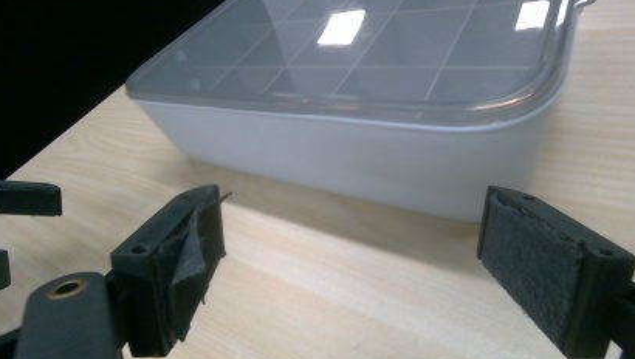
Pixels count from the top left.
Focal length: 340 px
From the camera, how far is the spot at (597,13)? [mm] Roughly 275 mm.
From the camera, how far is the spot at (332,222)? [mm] Roughly 231 mm.
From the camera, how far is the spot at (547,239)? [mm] Roughly 72 mm.
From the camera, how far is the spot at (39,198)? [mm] Roughly 248 mm.
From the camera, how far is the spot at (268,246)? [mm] Roughly 235 mm.
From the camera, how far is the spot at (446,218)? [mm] Roughly 205 mm.
